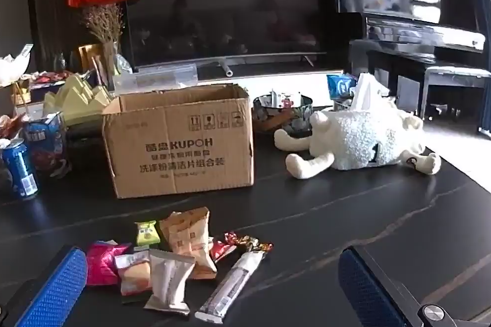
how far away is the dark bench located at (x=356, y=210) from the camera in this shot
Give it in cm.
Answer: 42.1 centimetres.
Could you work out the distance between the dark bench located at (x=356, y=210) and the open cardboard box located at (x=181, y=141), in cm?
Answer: 28.6 centimetres.
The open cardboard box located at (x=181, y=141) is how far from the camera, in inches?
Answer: 18.1 inches.
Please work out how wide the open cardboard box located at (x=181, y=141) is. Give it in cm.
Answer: 22.7 centimetres.
